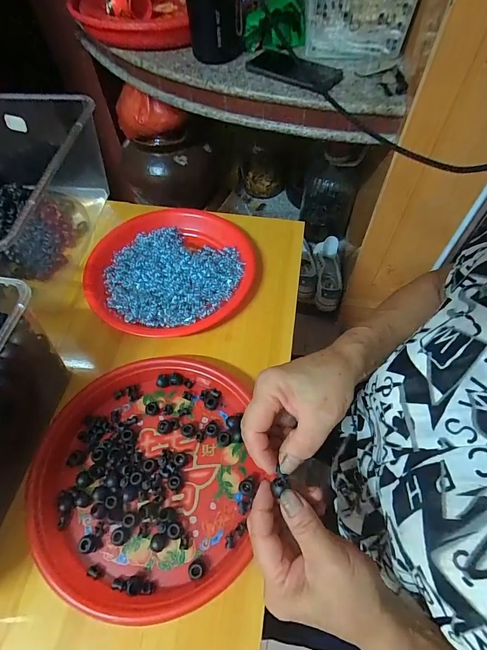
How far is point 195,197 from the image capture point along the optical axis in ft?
4.020

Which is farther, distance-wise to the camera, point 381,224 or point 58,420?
point 381,224

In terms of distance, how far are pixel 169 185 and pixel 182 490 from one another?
39.53 inches

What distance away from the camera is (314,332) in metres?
1.085

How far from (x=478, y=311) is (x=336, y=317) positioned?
0.829 metres

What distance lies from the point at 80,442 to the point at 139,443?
6.1 centimetres

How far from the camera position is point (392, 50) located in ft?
2.232

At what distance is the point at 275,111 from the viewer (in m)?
0.640

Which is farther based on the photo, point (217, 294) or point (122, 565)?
point (217, 294)

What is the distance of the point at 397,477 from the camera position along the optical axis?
239 mm

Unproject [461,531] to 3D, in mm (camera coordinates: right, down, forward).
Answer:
(122, 115, 183)

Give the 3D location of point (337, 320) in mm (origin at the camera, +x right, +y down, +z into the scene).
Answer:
(291, -11, 1056)

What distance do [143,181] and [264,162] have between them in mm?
457

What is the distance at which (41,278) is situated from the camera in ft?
1.606

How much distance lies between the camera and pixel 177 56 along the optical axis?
26.96 inches

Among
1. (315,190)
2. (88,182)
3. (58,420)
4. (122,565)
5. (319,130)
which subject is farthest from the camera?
(315,190)

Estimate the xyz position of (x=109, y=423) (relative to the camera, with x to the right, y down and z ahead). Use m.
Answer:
(-0.148, 0.110, 0.377)

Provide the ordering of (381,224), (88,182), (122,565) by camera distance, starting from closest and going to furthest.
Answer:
(122,565), (88,182), (381,224)

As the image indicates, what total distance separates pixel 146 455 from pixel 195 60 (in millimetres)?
718

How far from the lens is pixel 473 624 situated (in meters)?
0.171

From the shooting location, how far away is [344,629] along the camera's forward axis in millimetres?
206

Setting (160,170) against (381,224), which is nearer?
(381,224)

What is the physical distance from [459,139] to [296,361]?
551 mm
